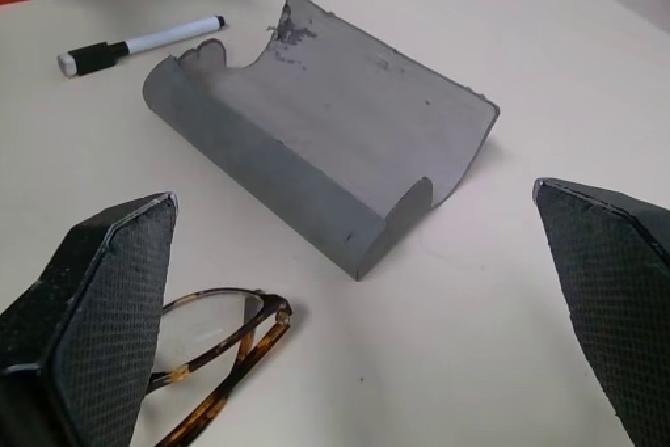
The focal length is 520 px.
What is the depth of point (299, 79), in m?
0.320
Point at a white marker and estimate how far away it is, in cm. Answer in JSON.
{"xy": [80, 62], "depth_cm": 29.7}
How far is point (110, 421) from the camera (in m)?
0.068
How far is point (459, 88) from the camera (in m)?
0.274
